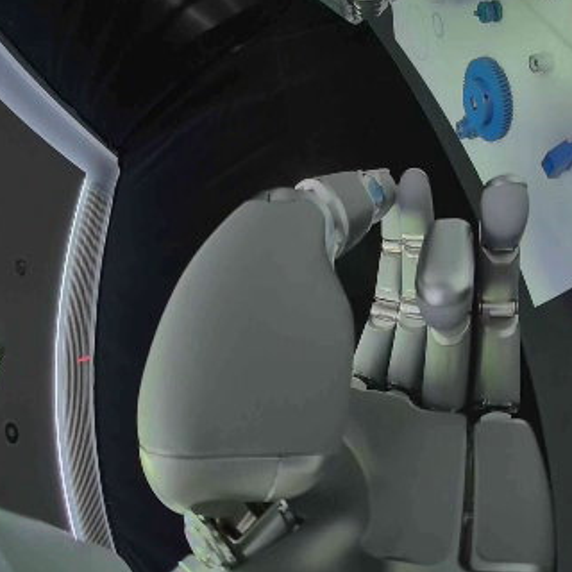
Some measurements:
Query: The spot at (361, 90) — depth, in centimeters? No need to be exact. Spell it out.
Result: seventy-five centimetres
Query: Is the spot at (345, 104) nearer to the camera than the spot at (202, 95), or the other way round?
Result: the spot at (345, 104)
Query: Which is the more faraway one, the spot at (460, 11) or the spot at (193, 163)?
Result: the spot at (193, 163)
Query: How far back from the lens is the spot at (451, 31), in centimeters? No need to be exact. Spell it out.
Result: fourteen centimetres
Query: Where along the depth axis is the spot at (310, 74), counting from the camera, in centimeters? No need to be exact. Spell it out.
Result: ninety-two centimetres
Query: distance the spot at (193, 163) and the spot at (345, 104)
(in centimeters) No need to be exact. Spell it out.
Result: seventy-nine centimetres
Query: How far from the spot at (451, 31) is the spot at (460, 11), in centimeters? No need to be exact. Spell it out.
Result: three centimetres
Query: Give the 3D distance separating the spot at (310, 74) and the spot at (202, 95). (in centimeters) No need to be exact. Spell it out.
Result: seventy-six centimetres
